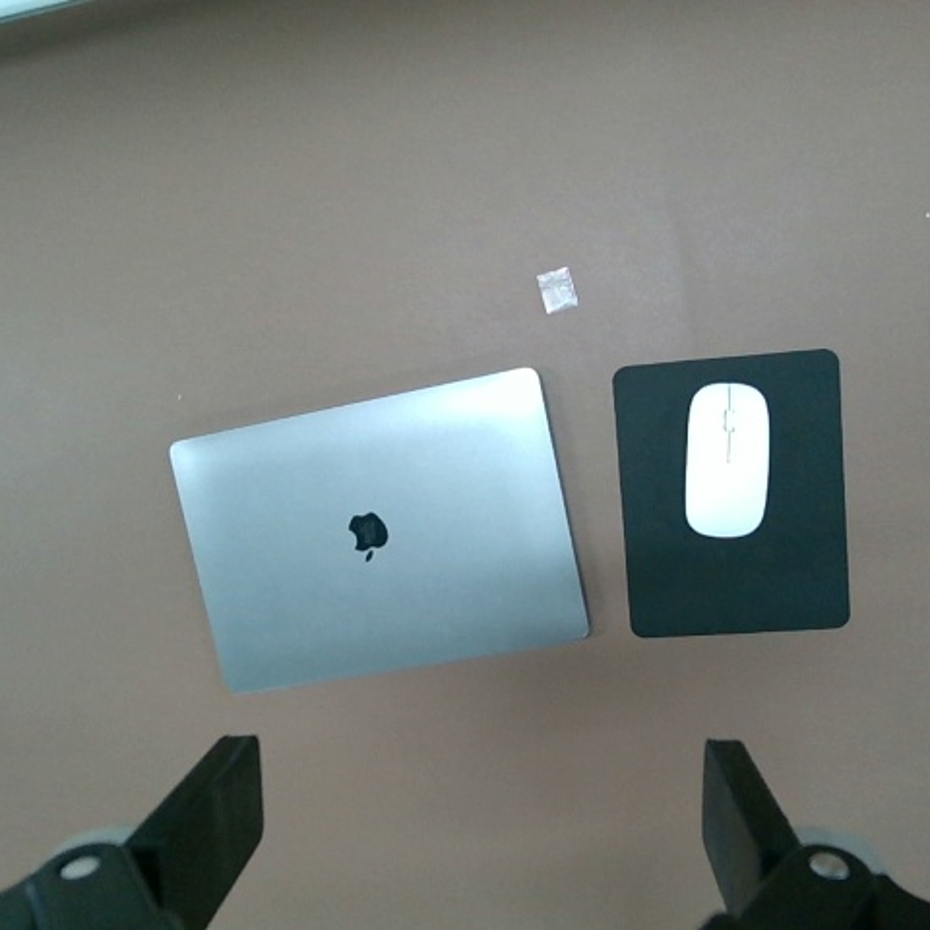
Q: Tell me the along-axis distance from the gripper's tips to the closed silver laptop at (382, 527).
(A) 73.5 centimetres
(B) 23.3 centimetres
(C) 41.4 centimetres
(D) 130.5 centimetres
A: (C)
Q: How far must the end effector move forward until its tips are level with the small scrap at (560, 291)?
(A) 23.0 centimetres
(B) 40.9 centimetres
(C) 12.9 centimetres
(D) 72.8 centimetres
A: (B)
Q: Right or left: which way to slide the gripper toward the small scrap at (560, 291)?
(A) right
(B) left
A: (A)
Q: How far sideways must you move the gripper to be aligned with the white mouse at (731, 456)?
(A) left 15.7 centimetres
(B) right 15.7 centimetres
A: (B)
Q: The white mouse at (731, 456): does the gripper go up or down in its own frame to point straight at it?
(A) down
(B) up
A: (B)
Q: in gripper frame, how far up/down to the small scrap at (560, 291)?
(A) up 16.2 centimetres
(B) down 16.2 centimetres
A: (A)
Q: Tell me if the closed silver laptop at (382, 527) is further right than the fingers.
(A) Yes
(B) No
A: (B)
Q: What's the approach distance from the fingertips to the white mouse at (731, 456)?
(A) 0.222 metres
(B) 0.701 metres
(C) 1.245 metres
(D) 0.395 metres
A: (D)
